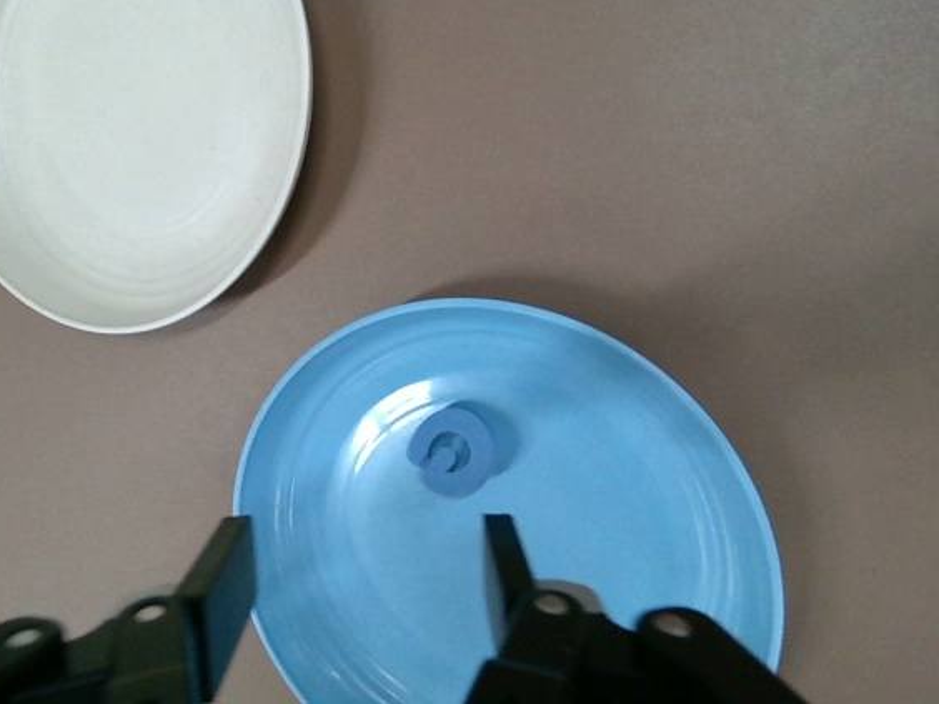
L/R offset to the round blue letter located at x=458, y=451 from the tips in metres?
0.030m right, approximately.
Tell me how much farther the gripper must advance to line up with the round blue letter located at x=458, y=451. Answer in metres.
Approx. 0.083m.
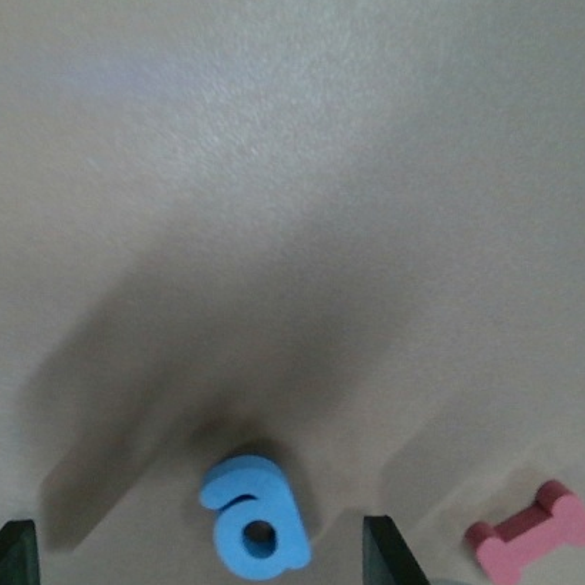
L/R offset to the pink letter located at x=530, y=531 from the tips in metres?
0.093m right, approximately.
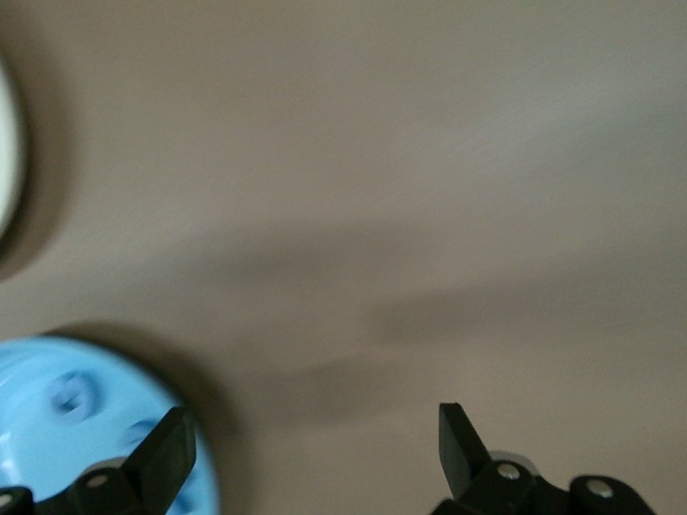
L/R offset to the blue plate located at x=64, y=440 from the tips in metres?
0.173m left, approximately.
